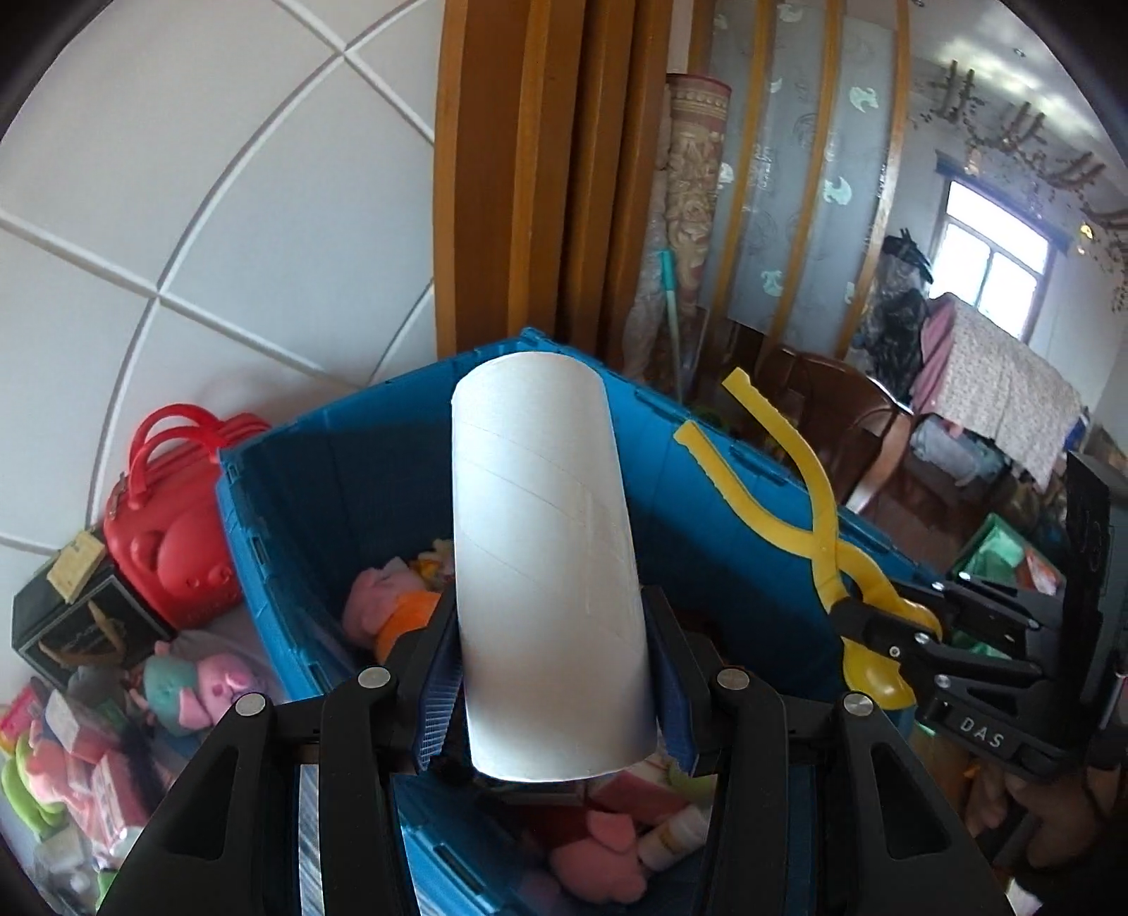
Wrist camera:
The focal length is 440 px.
Prompt: how far away is the pink plush at 370,605 from the camera in this shot
Response: ~41.1 centimetres

Prompt: In this image, is the white cardboard tube narrower than 8 centimetres?
Response: yep

Prompt: How far is the white cardboard tube from where the picture was taken?
Response: ~8.4 centimetres

